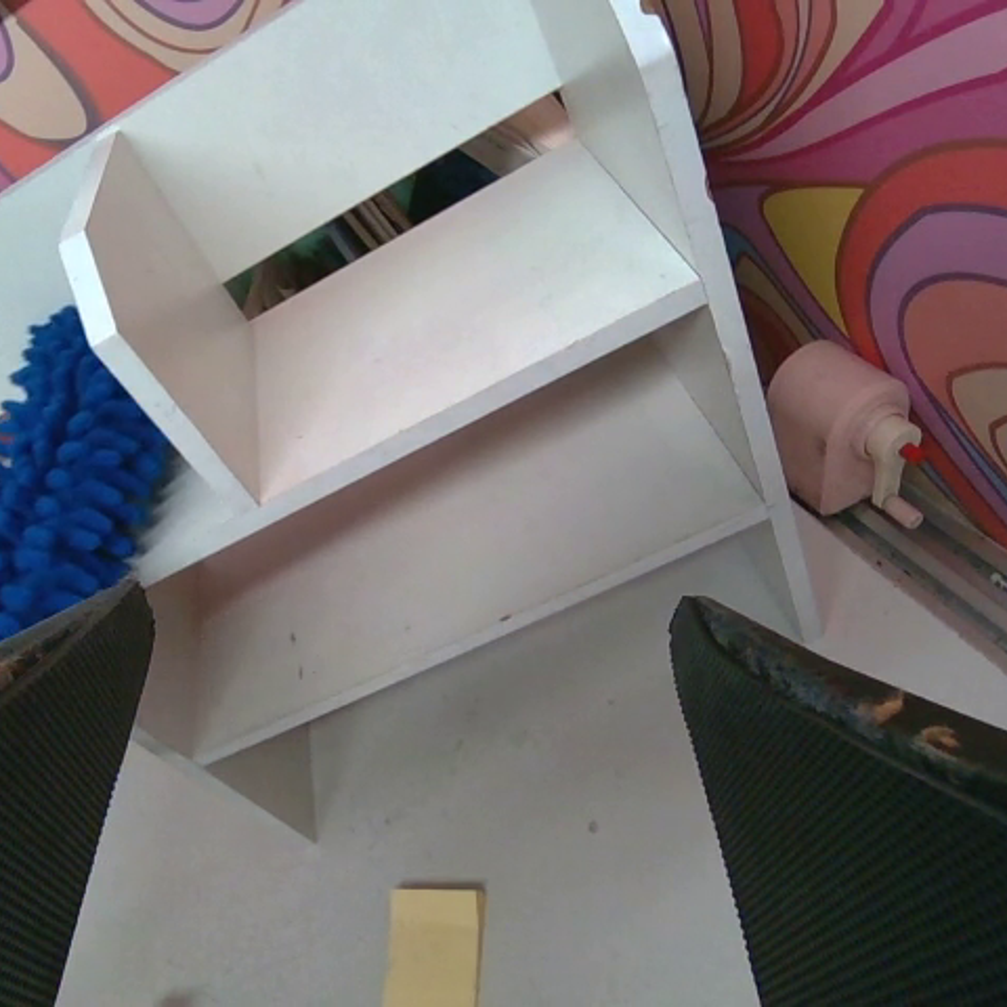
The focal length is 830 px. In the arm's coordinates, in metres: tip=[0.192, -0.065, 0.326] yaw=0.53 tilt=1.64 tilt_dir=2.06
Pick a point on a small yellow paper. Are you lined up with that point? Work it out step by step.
Small yellow paper: at (433, 922)
Going straight down, the gripper lands: below the picture
Offset right in the picture ≈ -0.151 m
Offset up in the picture ≈ 0.059 m
Picture right, in the arm's axes = (cos(yaw), sin(yaw)) = (cos(0.53), sin(0.53)) = (0.863, 0.506)
Picture up, in the arm's axes = (-sin(yaw), cos(yaw)) = (-0.506, 0.863)
Move = offset right × picture right + offset up × picture up = -0.151 × (0.863, 0.506) + 0.059 × (-0.506, 0.863) = (-0.160, -0.025) m
Target = tip + move = (0.192, -0.065) + (-0.160, -0.025) = (0.032, -0.090) m
Length of the move = √((-0.160)² + (-0.025)²) = 0.162 m
Lined up (within 0.02 m)? 0.162 ≥ 0.02, so no
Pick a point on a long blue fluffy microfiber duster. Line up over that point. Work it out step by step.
Long blue fluffy microfiber duster: at (51, 519)
Going straight down, the gripper lands: below the picture
Offset right in the picture ≈ -0.167 m
Offset up in the picture ≈ 0.120 m
Picture right, in the arm's axes = (cos(yaw), sin(yaw)) = (cos(0.53), sin(0.53)) = (0.863, 0.506)
Picture up, in the arm's axes = (-sin(yaw), cos(yaw)) = (-0.506, 0.863)
Move = offset right × picture right + offset up × picture up = -0.167 × (0.863, 0.506) + 0.120 × (-0.506, 0.863) = (-0.205, 0.019) m
Target = tip + move = (0.192, -0.065) + (-0.205, 0.019) = (-0.013, -0.046) m
Length of the move = √((-0.205)² + 0.019²) = 0.206 m
Lined up before moving (within 0.02 m)? 0.206 ≥ 0.02, so no
